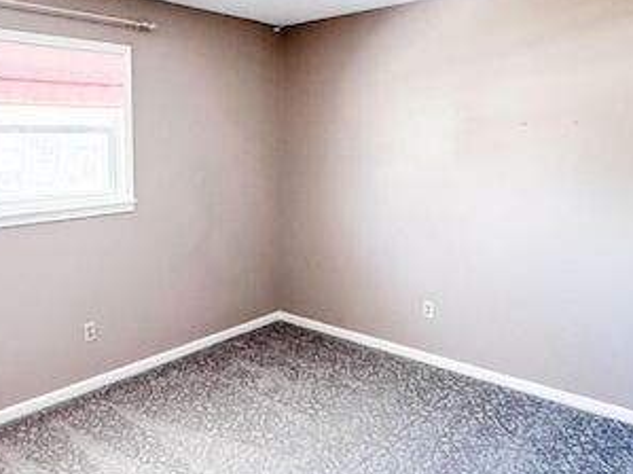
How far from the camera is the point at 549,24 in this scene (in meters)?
3.21

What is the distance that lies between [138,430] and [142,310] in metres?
0.86

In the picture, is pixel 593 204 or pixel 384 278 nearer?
pixel 593 204

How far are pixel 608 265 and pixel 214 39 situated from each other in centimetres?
269

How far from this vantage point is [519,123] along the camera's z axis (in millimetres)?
3392

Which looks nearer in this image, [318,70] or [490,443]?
[490,443]

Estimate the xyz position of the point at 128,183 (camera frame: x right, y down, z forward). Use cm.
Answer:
(-118, -34, 320)

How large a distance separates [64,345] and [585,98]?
10.3ft

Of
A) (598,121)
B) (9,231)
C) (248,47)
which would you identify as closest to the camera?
(9,231)

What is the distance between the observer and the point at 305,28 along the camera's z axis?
4093 mm

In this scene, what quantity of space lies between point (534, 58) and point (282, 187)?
6.42 ft

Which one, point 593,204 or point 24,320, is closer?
point 24,320

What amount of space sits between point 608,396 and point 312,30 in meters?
2.92

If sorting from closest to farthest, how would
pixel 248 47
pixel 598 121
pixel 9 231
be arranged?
1. pixel 9 231
2. pixel 598 121
3. pixel 248 47

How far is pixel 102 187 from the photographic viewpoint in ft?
10.3

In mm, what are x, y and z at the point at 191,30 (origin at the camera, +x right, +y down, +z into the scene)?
(-851, -1391, 3465)

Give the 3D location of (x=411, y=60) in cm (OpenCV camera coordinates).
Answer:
(58, -117, 368)

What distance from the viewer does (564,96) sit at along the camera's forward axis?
3243 millimetres

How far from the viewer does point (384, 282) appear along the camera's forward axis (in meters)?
4.03

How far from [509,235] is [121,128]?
7.88 ft

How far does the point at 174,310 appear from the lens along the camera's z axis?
3.65 m

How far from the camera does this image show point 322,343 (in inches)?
163

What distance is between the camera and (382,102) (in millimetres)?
3834
